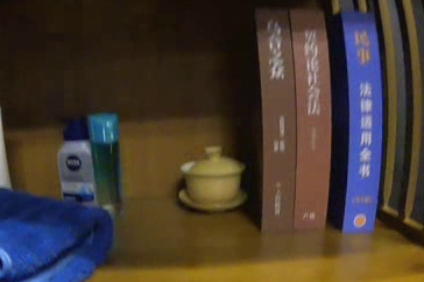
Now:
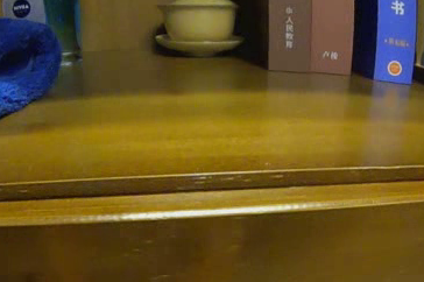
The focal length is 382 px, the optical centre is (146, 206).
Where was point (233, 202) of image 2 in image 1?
out of view
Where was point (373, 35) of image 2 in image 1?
[343, 195]
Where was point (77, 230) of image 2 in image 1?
out of view
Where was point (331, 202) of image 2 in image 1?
out of view
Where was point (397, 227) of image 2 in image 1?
out of view
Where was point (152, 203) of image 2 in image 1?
out of view
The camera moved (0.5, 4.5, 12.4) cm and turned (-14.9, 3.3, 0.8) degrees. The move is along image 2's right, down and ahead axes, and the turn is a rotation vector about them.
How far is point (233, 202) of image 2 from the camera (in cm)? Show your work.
In image 1: out of view, so can't triangulate
Depth ~ 10.6 cm
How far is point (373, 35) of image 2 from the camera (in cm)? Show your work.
In image 1: (343, 195)
Lens distortion: too large to triangulate
Depth ~ 23.4 cm
